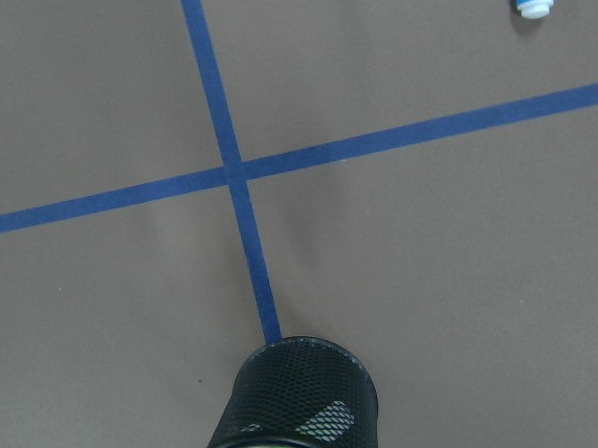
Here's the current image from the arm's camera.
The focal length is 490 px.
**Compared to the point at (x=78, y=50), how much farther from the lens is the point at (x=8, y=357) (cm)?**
4.0

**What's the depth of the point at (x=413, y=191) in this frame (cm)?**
24.9

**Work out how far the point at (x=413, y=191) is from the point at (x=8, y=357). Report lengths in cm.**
25.8

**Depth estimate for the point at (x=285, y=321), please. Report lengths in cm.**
27.0

